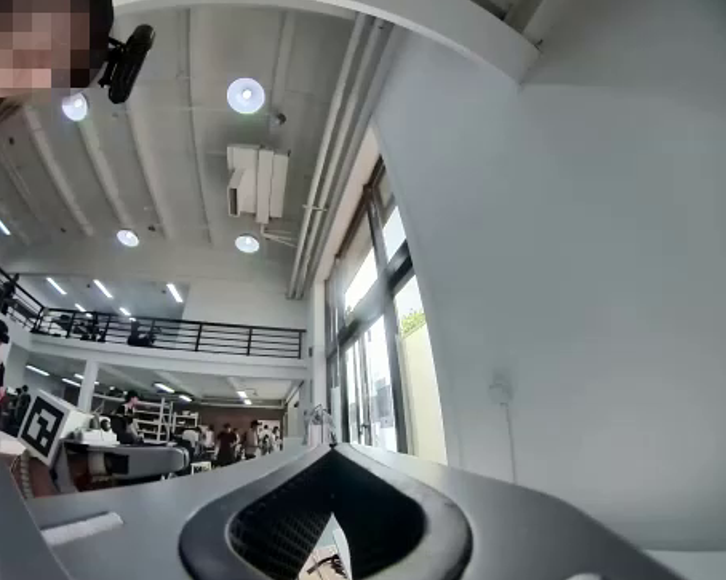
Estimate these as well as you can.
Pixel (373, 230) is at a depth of 11.0 ft.
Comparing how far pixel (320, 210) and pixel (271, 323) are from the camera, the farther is pixel (271, 323).
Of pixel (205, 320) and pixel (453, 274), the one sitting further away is pixel (205, 320).
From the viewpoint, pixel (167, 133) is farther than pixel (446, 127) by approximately 7.0 ft.
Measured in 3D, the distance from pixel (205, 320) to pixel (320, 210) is 12.7 ft.
